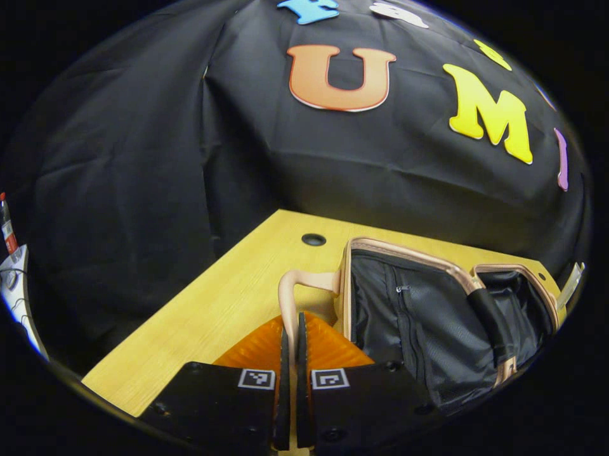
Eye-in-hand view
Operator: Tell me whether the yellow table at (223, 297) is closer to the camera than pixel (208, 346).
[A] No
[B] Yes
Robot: [A]
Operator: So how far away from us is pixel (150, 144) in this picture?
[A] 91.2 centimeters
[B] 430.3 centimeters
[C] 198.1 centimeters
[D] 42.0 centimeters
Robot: [D]
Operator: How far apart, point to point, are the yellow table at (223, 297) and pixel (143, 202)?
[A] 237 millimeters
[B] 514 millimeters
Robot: [B]
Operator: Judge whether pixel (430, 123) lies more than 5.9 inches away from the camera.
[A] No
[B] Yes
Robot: [B]
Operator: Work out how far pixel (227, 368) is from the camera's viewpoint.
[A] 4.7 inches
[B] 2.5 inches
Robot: [B]
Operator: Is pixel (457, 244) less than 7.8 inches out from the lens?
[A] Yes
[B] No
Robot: [B]
